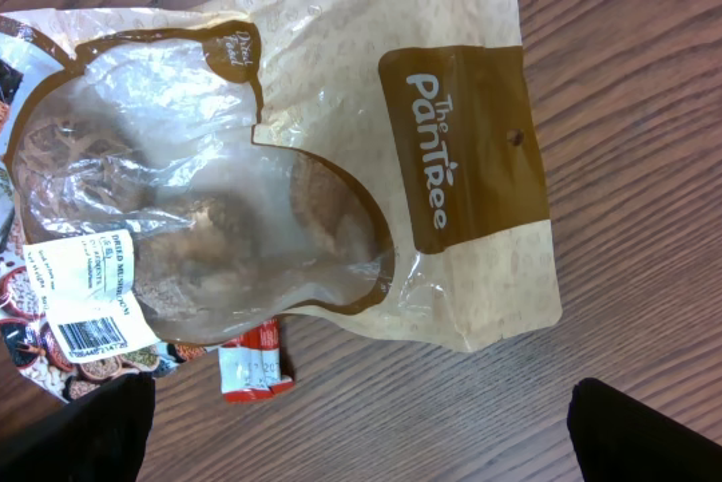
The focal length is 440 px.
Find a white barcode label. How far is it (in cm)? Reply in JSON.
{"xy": [80, 267], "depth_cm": 15.6}
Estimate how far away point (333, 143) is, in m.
0.149
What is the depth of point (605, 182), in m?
0.192
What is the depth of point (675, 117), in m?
0.185
